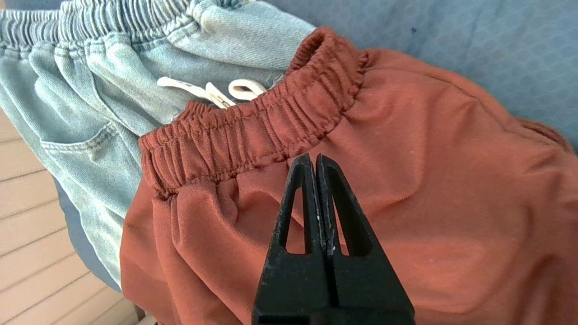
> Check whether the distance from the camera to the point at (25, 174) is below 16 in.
no
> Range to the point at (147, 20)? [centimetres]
22.0 cm
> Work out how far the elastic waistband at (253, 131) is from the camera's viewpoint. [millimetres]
164 mm
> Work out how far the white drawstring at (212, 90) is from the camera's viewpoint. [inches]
8.6 in
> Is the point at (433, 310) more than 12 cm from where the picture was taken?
yes
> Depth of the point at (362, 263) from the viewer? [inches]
3.0 in
